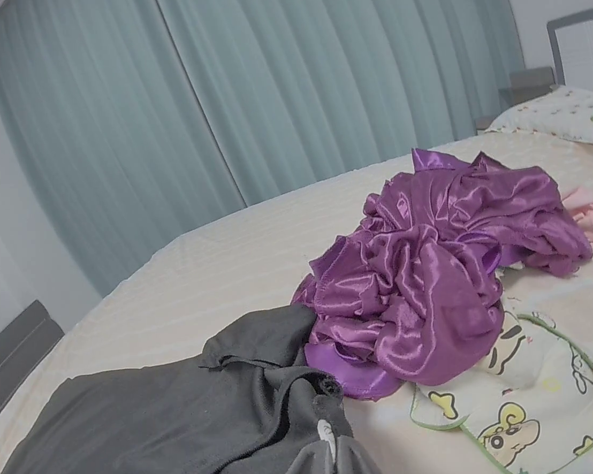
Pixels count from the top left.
the surface at 205,298 distance to camera (mm) = 505
the surface at 561,367 observed depth (mm) = 116
the surface at 135,344 → the surface at 205,298 length (mm) = 156
